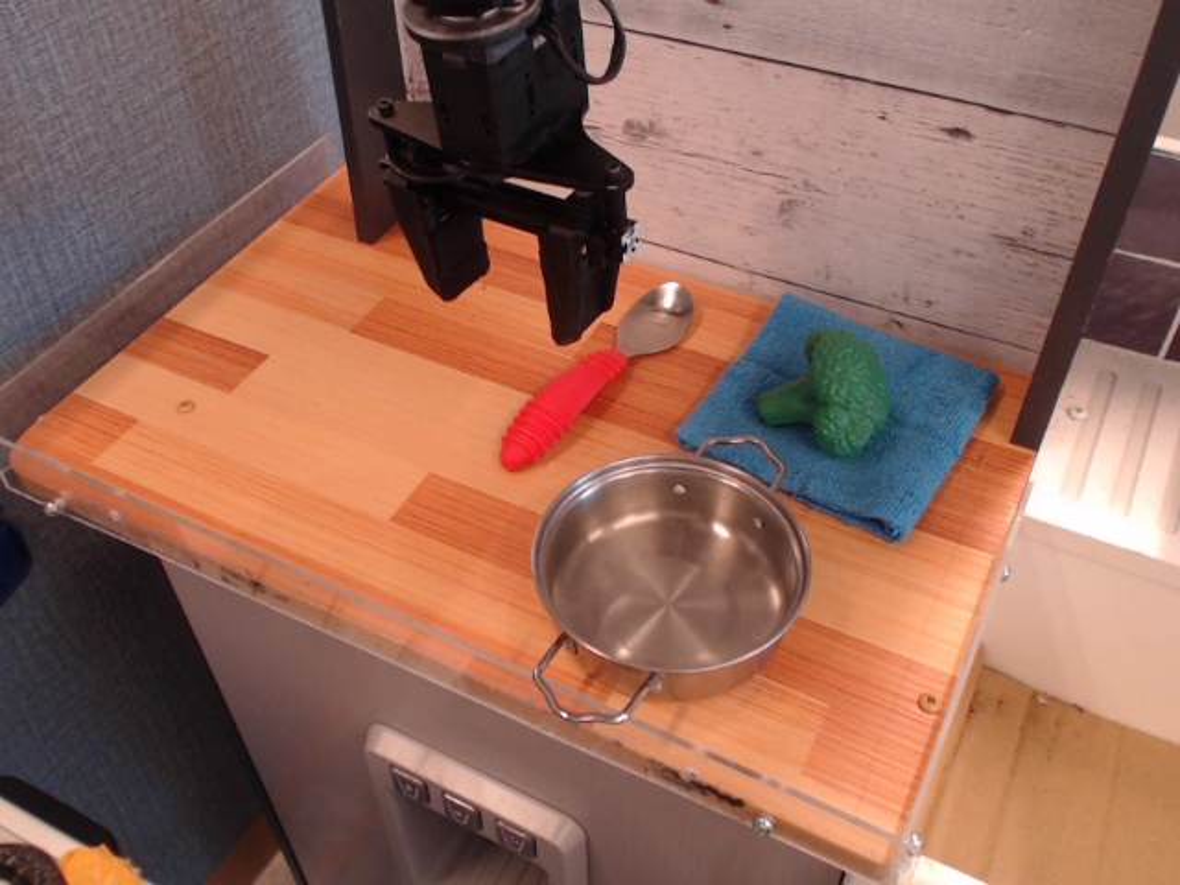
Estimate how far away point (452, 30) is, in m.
0.314
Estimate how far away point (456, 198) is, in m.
0.379
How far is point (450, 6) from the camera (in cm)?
31.6
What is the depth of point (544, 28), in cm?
33.6
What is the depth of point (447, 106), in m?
0.343
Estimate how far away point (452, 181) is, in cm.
37.6
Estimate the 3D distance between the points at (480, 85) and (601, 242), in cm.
6.0
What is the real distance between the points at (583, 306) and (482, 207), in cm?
4.9
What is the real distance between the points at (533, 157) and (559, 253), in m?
0.030
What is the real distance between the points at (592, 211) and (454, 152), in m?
0.049
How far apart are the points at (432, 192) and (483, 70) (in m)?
0.066
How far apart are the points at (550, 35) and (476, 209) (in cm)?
6.4
